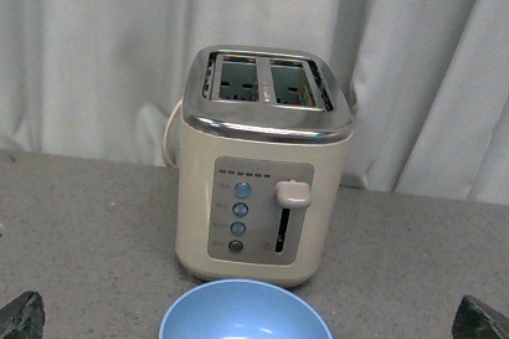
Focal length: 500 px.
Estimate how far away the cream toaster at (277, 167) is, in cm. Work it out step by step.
Actual size ≈ 14.0 cm
Edge pixels: (179, 158), (340, 173)
Size in the image = √((340 − 179)² + (173 − 158)²) = 162 px
Depth = focal length × actual size ÷ size in the image = 500 × 14.0 ÷ 162 = 43.2 cm
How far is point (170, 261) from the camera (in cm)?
53.4
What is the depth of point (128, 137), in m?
0.70
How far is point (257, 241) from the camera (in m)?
0.46
